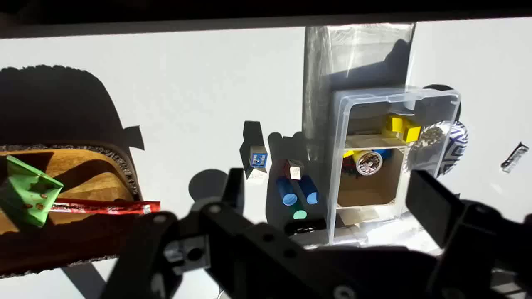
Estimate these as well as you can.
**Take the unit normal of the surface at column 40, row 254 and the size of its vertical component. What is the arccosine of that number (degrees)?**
43 deg

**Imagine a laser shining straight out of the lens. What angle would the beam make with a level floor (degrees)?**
58 deg

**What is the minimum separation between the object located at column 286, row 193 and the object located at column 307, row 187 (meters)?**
0.019 metres

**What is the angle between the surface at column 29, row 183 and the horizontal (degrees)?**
24 deg

